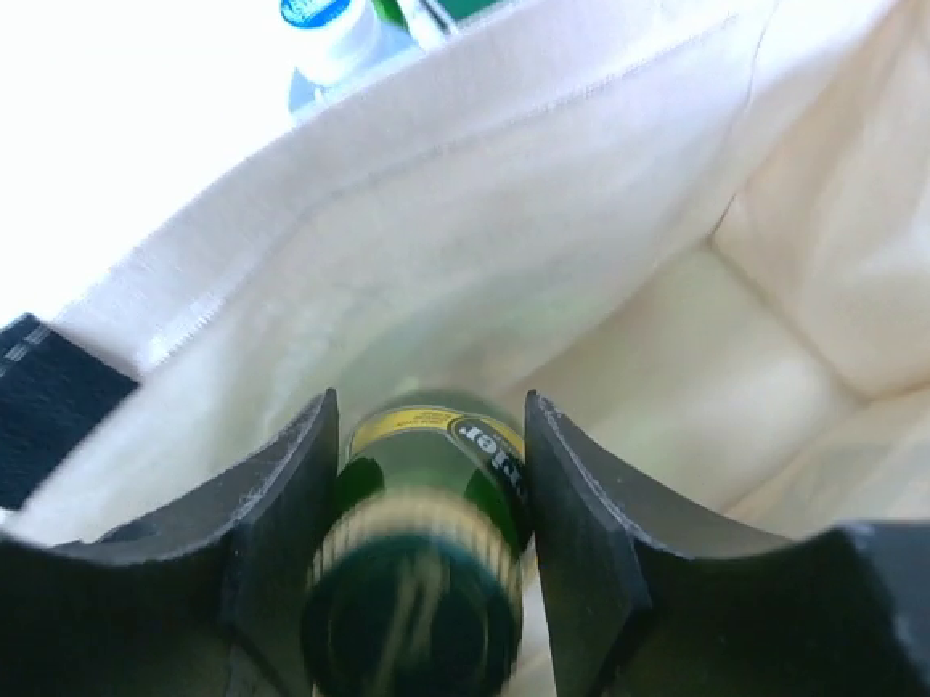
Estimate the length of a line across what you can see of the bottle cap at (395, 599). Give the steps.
True size ≈ 3.2 cm
Endpoints: (307, 599), (521, 599)
Size in the image = 521 - 307 = 214 px
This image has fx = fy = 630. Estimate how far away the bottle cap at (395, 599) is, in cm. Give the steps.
Depth = focal length · true size / size in the image = 630 · 3.2 / 214 = 9.4 cm
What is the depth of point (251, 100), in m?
0.439
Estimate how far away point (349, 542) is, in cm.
9.5
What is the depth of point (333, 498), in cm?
12.3
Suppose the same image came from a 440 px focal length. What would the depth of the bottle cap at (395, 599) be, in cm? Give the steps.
Depth = focal length · true size / size in the image = 440 · 3.2 / 214 = 6.6 cm
